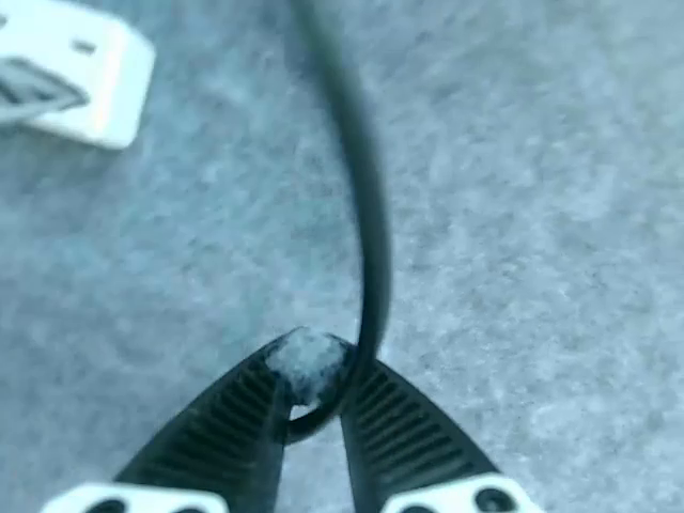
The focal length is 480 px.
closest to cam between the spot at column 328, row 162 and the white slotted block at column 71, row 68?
The white slotted block at column 71, row 68.
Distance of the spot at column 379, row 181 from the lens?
14 cm.
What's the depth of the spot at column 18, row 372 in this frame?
14 cm.
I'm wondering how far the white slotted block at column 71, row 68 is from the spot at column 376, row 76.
8 cm.
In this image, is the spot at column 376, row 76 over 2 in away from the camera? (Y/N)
Y.
